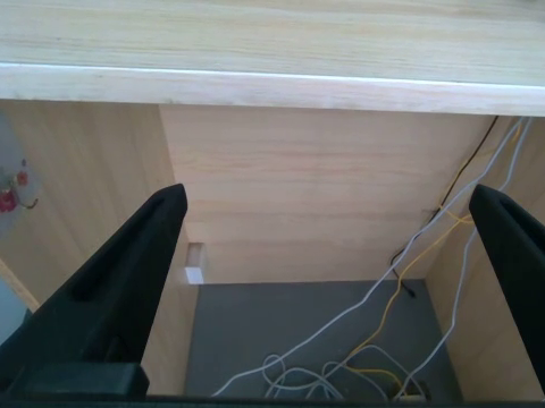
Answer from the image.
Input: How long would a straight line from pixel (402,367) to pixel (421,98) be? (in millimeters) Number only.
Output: 952
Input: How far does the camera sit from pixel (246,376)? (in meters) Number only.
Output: 0.955
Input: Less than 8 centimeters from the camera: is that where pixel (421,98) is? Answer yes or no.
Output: No
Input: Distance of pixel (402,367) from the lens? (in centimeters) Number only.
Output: 97.1
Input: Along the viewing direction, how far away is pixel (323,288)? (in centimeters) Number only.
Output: 110.1
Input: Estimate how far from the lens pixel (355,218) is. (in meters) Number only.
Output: 0.925
